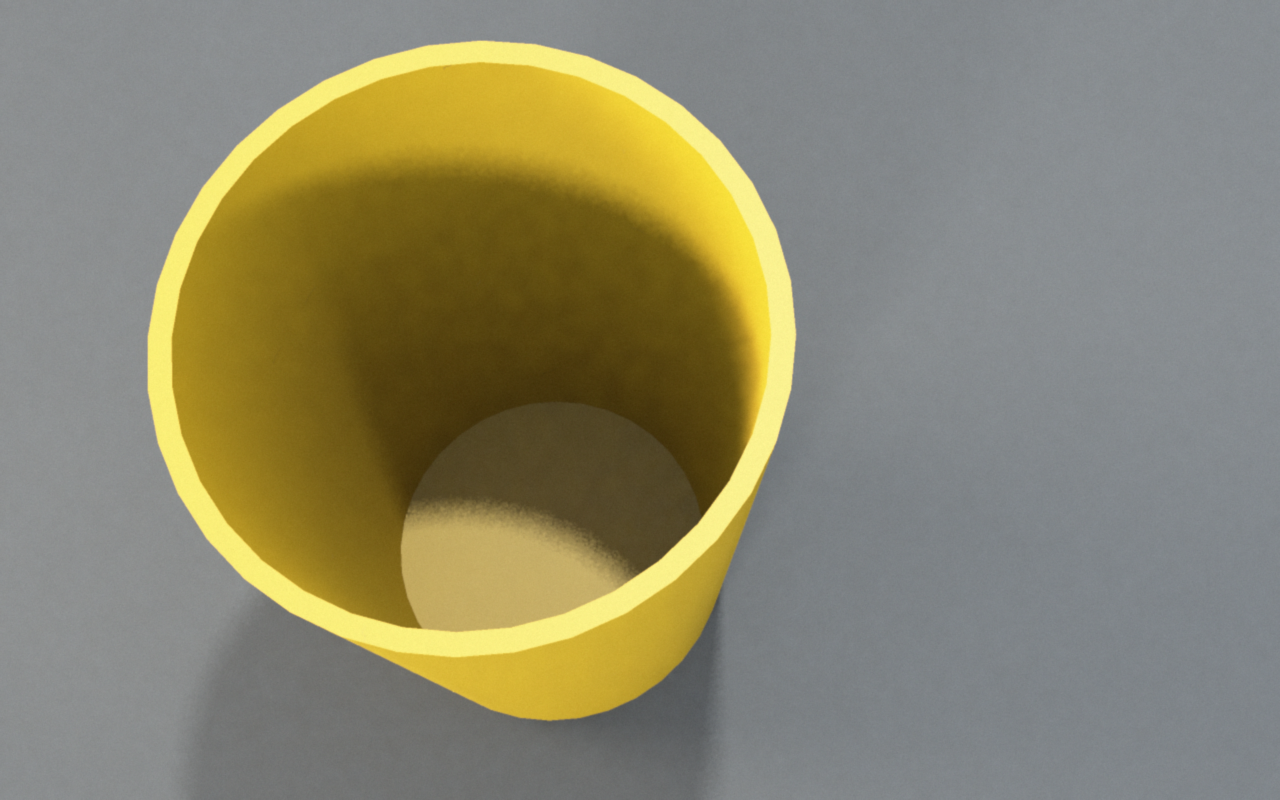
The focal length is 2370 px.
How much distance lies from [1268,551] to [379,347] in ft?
0.490

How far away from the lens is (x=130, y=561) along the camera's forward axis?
1.316 ft

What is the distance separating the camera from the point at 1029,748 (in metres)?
0.382

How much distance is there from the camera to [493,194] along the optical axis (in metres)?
0.336

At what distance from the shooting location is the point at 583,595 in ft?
1.280

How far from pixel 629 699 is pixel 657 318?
0.224 feet

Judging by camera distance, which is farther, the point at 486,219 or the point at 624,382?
the point at 624,382

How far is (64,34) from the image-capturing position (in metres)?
0.433

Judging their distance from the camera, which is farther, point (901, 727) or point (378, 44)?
point (378, 44)

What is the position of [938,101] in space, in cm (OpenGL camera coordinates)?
(5.3, 5.3, -41.8)

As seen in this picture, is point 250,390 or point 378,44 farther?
point 378,44

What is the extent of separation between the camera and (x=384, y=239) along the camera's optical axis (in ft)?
1.109

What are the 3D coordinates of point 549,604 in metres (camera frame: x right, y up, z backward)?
(-0.015, -0.034, -0.390)

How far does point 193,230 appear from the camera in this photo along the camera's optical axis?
300mm

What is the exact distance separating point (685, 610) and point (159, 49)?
16.9cm

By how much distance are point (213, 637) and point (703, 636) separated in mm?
82

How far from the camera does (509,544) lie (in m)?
0.394
